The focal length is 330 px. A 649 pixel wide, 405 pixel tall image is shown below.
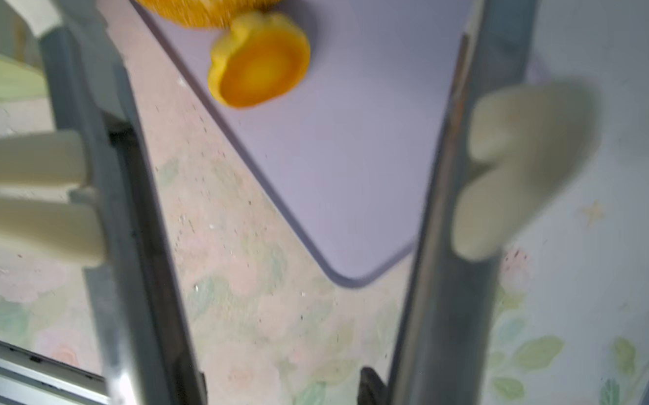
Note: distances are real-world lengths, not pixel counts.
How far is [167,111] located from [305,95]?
13.6 cm

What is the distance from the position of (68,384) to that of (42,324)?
6.7cm

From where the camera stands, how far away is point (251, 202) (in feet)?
1.066

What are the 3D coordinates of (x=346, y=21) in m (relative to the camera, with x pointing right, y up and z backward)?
(0.018, 0.159, -0.315)

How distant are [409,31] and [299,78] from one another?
0.115m

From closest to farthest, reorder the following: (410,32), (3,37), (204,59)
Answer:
(3,37), (204,59), (410,32)

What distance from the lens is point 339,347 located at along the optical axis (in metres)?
0.351

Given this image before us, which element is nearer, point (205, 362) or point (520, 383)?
point (205, 362)

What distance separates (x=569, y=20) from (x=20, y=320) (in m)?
0.616

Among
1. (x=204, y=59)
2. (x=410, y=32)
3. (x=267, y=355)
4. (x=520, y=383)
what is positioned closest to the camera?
(x=204, y=59)

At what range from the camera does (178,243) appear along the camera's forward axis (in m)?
0.321

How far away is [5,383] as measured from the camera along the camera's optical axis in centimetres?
31.3

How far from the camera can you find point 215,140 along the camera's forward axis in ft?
1.033

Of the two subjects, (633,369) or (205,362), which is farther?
(633,369)

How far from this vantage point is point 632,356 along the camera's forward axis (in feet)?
1.277

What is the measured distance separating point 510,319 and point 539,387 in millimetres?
77

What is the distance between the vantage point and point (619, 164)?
36.6 centimetres

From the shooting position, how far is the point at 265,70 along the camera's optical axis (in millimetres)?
270

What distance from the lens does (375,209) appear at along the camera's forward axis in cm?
33.6

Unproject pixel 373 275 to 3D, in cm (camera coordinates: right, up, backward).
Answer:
(4.6, -6.8, -34.2)

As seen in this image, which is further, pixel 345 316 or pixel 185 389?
pixel 345 316

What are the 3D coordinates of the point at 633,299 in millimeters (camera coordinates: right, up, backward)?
(304, -90, -383)

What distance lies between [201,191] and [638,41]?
17.20 inches
